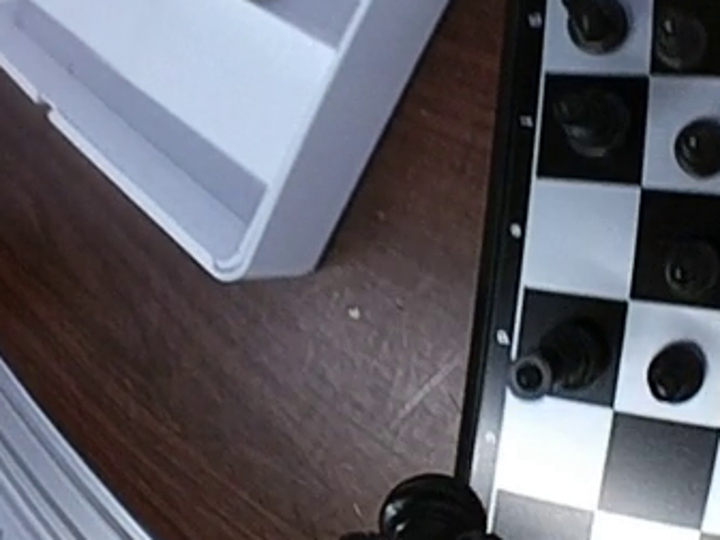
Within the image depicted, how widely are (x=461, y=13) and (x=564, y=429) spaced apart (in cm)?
13.9

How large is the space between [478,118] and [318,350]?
103 mm

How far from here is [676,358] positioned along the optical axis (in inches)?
7.20

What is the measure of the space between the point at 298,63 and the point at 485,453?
6.12 inches

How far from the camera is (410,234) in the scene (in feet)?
0.81

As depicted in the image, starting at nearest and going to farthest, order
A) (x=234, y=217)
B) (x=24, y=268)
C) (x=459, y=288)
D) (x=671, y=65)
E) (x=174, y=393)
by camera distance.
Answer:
1. (x=671, y=65)
2. (x=459, y=288)
3. (x=234, y=217)
4. (x=174, y=393)
5. (x=24, y=268)

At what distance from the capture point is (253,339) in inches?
11.23

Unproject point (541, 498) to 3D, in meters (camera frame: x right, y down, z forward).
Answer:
(0.053, 0.069, 0.207)

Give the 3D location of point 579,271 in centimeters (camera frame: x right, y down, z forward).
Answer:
(6.2, 0.1, 19.9)

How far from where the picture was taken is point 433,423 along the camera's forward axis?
0.801 ft

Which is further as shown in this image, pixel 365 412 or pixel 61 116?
pixel 61 116

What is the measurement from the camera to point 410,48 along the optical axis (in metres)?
0.23

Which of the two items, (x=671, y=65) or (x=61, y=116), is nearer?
(x=671, y=65)

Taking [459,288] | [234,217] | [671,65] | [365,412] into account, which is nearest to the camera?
[671,65]

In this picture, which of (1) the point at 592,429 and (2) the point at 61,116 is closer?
(1) the point at 592,429

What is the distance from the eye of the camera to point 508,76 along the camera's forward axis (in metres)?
0.21

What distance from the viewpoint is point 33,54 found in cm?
34.4

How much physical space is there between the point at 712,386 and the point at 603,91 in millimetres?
87

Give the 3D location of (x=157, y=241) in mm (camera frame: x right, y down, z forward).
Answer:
(-90, -12, 315)

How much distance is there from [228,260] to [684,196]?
144 mm

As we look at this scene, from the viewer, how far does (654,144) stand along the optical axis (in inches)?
7.32

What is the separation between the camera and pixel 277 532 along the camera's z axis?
11.13 inches

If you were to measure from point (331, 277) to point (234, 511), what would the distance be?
0.371 ft
